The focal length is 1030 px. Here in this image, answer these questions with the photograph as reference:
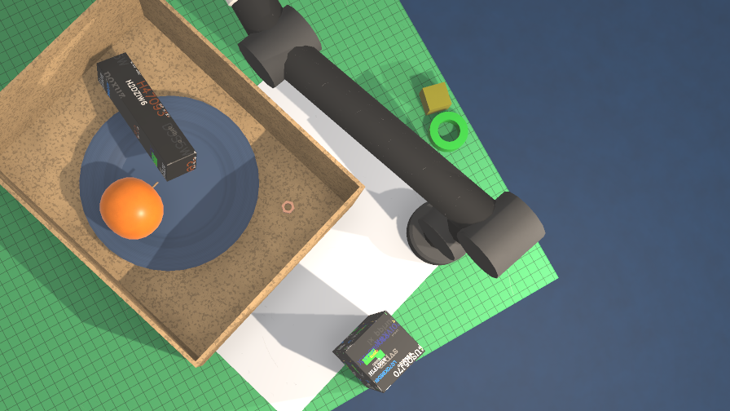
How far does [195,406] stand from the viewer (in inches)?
54.64

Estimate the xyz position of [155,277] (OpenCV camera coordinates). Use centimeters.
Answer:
(-28.4, 9.8, 140.2)

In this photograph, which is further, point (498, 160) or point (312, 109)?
point (498, 160)

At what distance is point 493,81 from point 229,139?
0.948 metres

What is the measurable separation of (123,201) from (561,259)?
3.740 ft

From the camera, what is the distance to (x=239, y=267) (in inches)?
55.77

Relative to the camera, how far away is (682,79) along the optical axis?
2.281m

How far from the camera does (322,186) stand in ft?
4.738

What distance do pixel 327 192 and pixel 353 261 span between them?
4.01 inches

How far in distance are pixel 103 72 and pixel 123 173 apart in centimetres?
13.9

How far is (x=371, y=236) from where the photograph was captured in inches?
56.88

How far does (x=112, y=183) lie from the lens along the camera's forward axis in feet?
4.439

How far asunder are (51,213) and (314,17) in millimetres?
457

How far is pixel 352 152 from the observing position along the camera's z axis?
1458 millimetres

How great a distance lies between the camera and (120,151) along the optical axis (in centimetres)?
141.3

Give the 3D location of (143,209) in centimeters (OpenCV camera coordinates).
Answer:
(-28.5, 0.6, 133.3)

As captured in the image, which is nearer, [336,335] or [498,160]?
[336,335]

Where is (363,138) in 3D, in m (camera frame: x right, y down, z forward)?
(-0.001, -0.079, 1.208)

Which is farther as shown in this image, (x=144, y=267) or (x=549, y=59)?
(x=549, y=59)

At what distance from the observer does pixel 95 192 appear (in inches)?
54.99

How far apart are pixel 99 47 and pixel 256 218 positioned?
1.029ft
